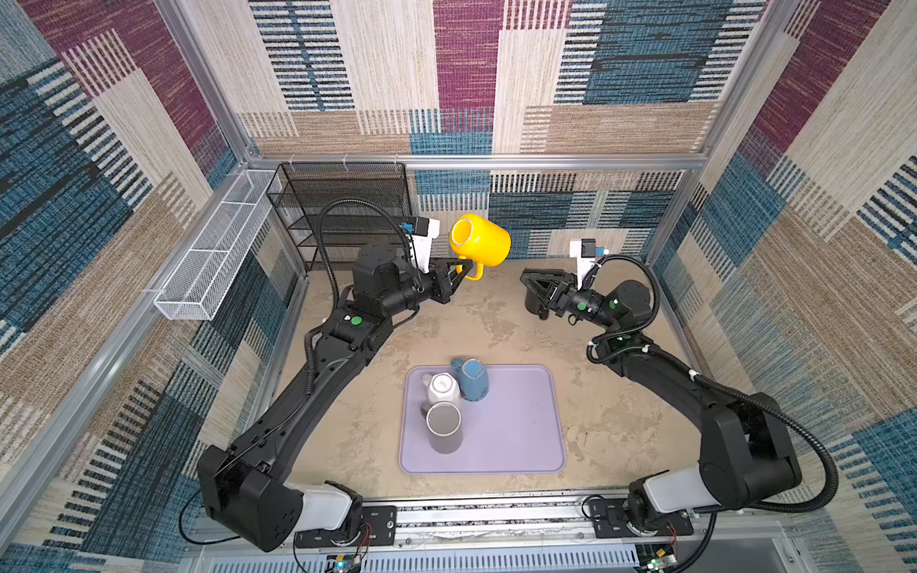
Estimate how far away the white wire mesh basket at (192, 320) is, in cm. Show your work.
Real size ≈ 7.5 cm
Edges: (171, 319), (213, 320)
Size in the image = √((213 - 171)² + (320 - 319)²) = 42 px
Focal length ≈ 360 px
Distance from the camera = focal length × real size / size in the image = 360 × 7.5 / 42 = 64.3 cm
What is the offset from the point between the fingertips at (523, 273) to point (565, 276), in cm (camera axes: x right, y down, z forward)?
7.5, 0.6, -2.8
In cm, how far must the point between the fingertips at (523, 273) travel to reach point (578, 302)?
11.9
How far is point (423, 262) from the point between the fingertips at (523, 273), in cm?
21.7
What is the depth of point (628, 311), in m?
0.606
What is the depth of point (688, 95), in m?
0.861
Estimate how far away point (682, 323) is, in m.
1.106
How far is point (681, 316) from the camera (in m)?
1.109
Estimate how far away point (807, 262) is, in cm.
69.3
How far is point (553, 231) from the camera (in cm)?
119.4
